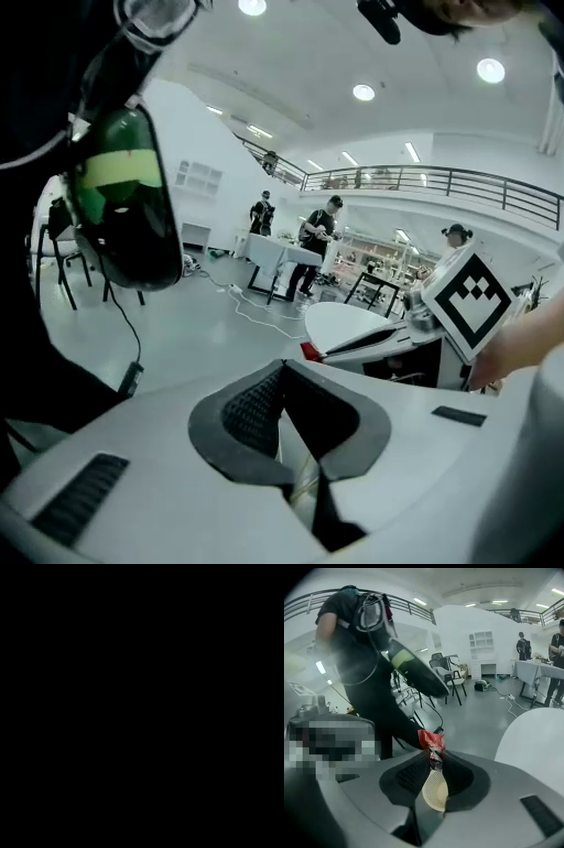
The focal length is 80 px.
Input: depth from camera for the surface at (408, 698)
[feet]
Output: 8.9
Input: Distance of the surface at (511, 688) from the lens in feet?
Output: 5.0
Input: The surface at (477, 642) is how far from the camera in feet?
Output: 8.3
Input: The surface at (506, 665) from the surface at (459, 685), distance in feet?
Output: 8.1
